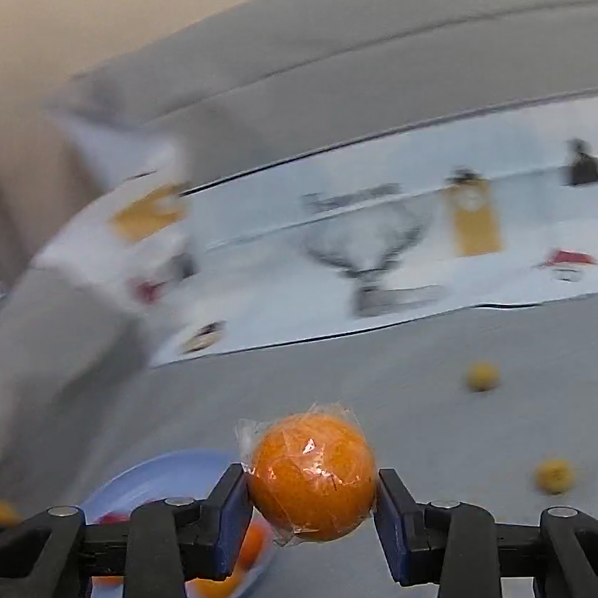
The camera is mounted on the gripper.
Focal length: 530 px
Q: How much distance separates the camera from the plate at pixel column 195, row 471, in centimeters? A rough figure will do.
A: 47 cm
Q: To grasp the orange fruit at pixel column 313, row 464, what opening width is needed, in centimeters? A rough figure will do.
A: 3 cm
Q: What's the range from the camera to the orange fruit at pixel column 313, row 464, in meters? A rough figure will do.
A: 0.13 m
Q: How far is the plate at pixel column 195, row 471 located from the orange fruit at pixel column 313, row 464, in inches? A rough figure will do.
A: 14 in
